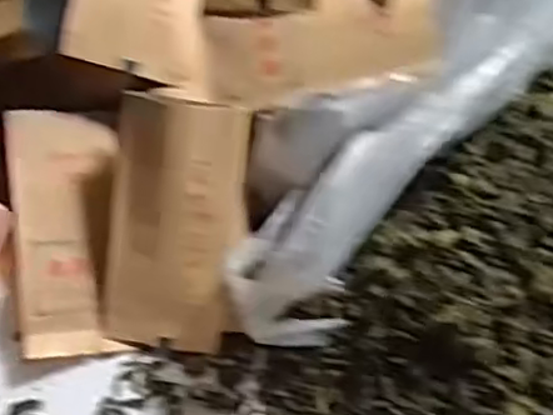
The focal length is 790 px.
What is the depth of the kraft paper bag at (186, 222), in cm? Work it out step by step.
Opposite edges: (189, 99), (166, 348)
True span ≈ 11.0 cm
Span in the image = sqrt((189 - 166)^2 + (348 - 99)^2) = 250 px
Depth = focal length * true span / span in the image = 790 * 11.0 / 250 = 34.8 cm
